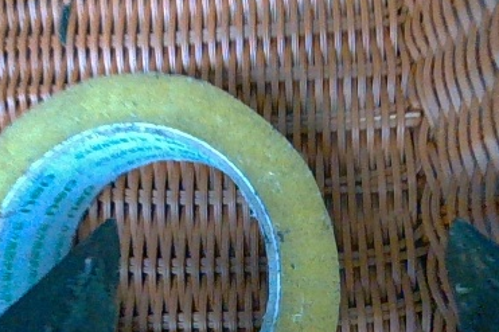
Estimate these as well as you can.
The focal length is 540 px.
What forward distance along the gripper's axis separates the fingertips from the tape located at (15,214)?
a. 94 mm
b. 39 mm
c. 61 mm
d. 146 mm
b. 39 mm

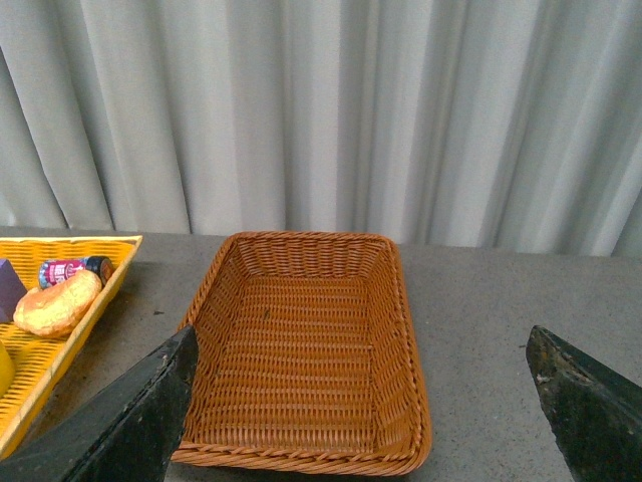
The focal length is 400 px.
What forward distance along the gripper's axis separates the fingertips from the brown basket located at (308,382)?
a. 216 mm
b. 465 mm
a. 216 mm

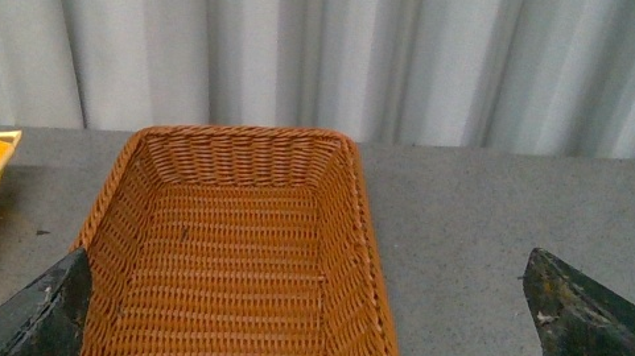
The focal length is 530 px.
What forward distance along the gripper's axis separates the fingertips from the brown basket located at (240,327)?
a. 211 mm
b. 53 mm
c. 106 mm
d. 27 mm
a. 211 mm

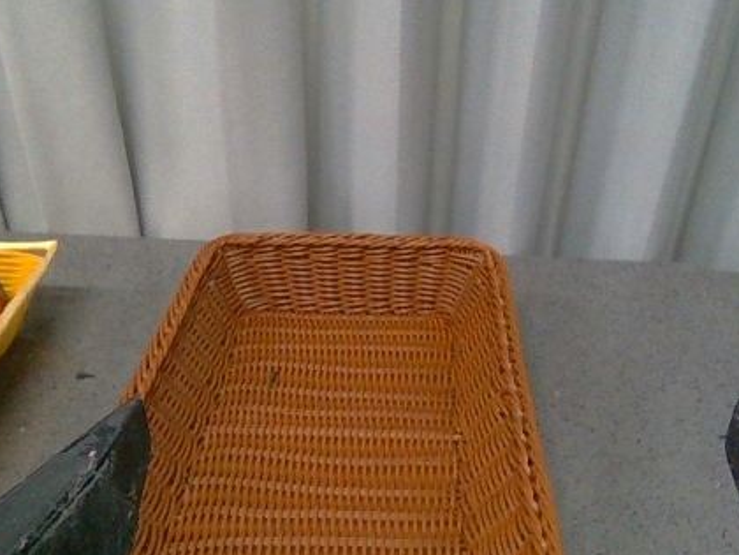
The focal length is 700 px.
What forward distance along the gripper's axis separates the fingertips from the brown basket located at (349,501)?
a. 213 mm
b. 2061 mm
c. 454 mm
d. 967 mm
a. 213 mm

